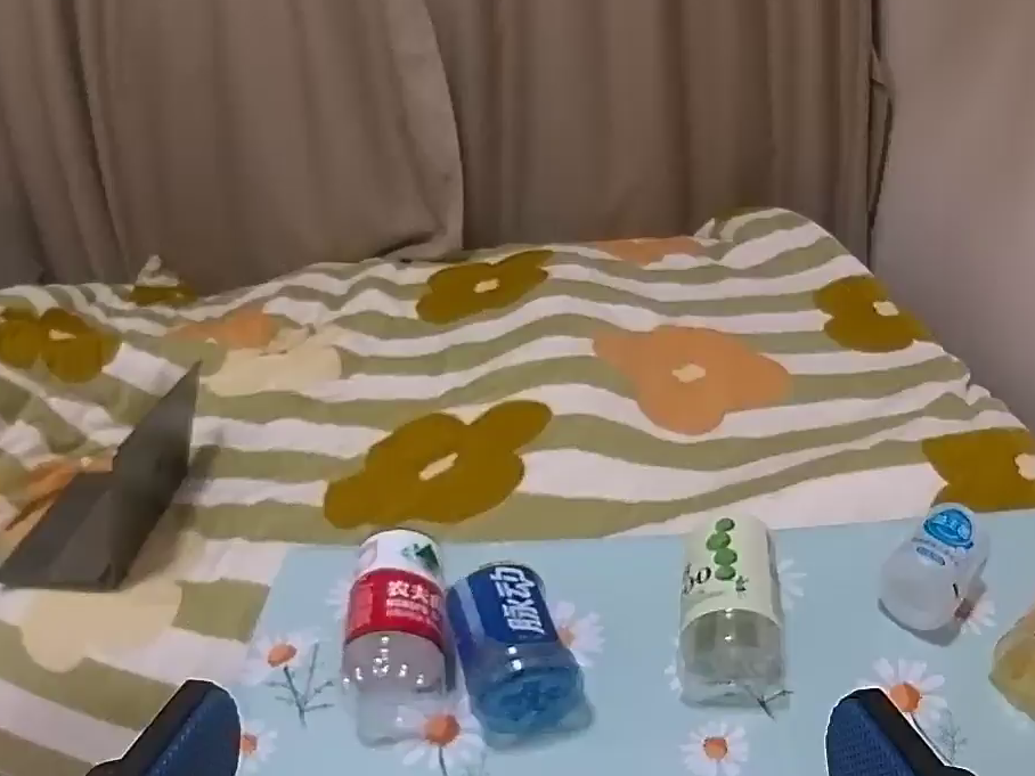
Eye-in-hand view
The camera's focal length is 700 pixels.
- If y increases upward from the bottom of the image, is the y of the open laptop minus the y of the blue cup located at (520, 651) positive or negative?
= positive
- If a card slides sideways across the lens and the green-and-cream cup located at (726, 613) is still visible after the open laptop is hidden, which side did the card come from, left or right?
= left
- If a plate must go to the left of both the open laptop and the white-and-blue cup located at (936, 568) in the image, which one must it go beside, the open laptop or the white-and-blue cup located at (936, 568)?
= the open laptop
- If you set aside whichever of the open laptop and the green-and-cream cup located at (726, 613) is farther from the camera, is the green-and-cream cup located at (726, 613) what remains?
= yes
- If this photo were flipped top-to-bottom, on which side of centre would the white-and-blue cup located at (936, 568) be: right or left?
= right
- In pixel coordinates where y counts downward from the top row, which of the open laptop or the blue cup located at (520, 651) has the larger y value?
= the blue cup
